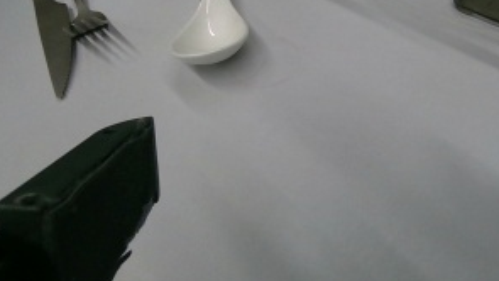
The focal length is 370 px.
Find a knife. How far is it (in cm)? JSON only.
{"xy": [49, 11], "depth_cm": 25.8}
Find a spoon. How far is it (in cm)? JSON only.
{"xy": [212, 36], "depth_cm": 21.5}
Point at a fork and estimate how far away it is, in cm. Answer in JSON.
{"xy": [90, 21], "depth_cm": 24.2}
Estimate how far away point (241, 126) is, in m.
0.173
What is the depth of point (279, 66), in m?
0.196
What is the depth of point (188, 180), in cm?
15.8
